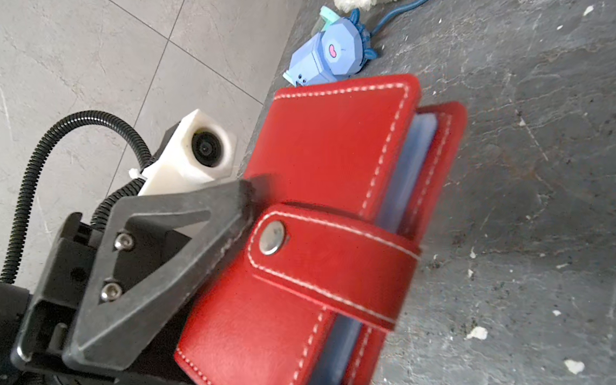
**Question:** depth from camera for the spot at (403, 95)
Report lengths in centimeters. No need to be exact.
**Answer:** 10cm

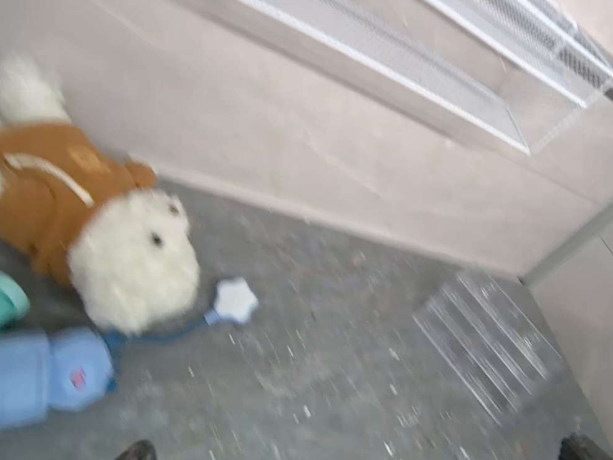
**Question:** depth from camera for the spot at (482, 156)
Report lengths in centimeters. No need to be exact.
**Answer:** 68cm

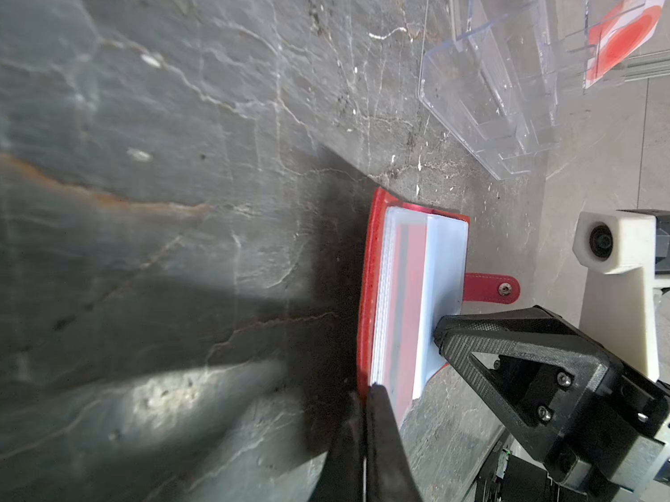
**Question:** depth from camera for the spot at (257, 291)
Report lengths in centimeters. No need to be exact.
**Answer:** 9cm

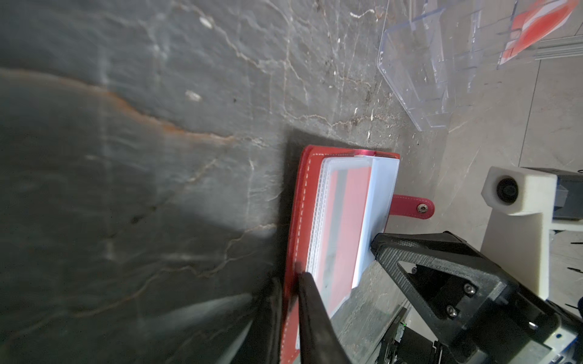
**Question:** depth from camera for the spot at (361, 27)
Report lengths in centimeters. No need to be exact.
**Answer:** 12cm

